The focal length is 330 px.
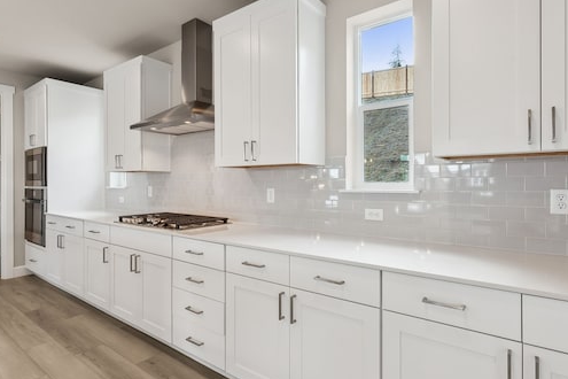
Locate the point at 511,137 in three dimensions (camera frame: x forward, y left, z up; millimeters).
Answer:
(1362, -961, 221)

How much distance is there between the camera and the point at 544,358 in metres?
1.07

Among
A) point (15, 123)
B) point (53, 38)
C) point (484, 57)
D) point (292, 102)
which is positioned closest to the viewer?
point (484, 57)

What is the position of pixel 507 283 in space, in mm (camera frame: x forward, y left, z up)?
(1138, -789, -329)

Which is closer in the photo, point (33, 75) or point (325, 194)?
point (325, 194)

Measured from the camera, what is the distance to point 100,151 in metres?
4.57

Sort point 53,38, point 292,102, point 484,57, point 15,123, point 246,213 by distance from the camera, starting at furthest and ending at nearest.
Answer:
point 15,123 → point 53,38 → point 246,213 → point 292,102 → point 484,57

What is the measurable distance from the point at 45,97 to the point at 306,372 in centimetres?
431

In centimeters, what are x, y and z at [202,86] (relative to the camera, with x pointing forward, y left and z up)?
(295, 71, 90)

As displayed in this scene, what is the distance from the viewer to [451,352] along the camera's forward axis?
1.25 meters

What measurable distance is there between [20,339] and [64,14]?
2.70 meters

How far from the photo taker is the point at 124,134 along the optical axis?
354cm

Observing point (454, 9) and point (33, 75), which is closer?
point (454, 9)

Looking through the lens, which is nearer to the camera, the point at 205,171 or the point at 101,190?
the point at 205,171

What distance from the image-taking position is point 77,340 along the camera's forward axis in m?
2.69

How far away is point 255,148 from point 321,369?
1417mm

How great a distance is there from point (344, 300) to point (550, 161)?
1184mm

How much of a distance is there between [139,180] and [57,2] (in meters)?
1.90

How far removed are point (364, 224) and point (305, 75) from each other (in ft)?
3.45

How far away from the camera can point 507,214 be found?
1.65 m

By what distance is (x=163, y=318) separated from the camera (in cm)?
247

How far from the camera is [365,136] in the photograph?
2.28 m

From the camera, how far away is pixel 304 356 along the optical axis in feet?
5.48
